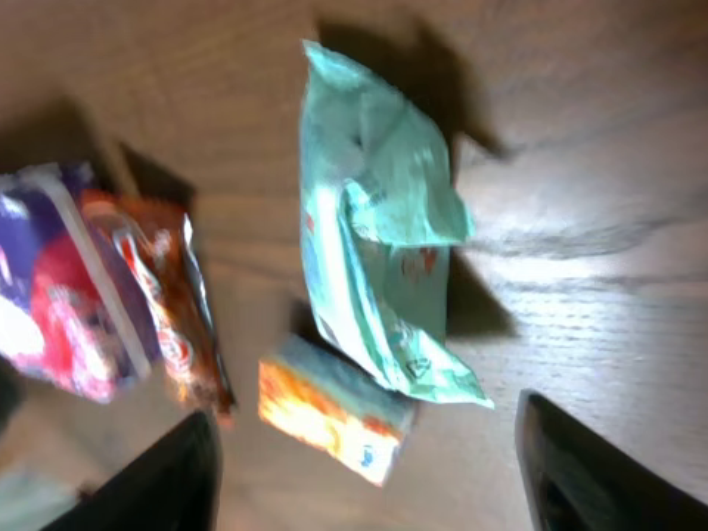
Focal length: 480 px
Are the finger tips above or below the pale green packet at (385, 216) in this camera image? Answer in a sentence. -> In the camera image, the finger tips are below the pale green packet at (385, 216).
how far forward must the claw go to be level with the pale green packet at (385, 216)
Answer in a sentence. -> Counting only the direction the gripper points, the pale green packet at (385, 216) is ahead of the jaw tips by 5.2 cm.
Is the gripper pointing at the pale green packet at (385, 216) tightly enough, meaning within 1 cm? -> No.
